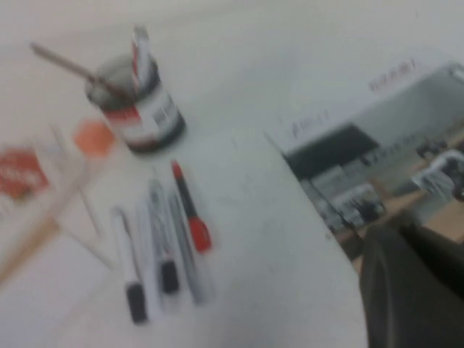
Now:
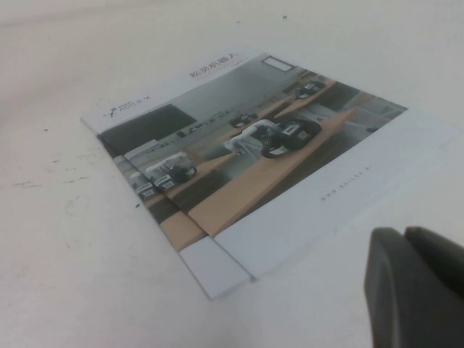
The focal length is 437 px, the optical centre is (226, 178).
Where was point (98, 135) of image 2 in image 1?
[283, 155]
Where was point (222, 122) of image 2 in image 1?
[408, 149]
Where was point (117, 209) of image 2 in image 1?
[310, 240]
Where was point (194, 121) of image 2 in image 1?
[378, 146]
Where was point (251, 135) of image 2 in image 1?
[441, 170]
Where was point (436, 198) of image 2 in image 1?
out of view
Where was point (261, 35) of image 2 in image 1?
[447, 35]
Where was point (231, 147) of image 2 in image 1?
[420, 183]
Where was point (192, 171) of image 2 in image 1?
[380, 208]
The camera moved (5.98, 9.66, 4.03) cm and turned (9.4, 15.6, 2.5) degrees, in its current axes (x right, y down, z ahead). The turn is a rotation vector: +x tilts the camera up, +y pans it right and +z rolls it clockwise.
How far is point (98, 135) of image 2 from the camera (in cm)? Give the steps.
In image 1: (283, 155)
Lens distortion: small
Corrected for the turn = (283, 155) rotated by (-9.4, -15.6, -2.5) degrees = (164, 228)
Shift in y = 228 - 135 = 93 px
Pixels from centre = 228 - 178 = 50 px
Depth = (focal length · move down - pixels from centre · move ahead) / shift = (437 · 9.66 - 50 · 4.03) / 93 = (4221.42 - 201.5) / 93 = 4019.92 / 93 = 43.2 cm
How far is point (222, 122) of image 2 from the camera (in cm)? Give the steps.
In image 1: (408, 149)
Lens distortion: small
Corrected for the turn = (408, 149) rotated by (-9.4, -15.6, -2.5) degrees = (280, 216)
Shift in y = 216 - 122 = 94 px
Pixels from centre = 216 - 178 = 38 px
Depth = (focal length · move down - pixels from centre · move ahead) / shift = (437 · 9.66 - 38 · 4.03) / 94 = (4221.42 - 153.14) / 94 = 4068.28 / 94 = 43.3 cm
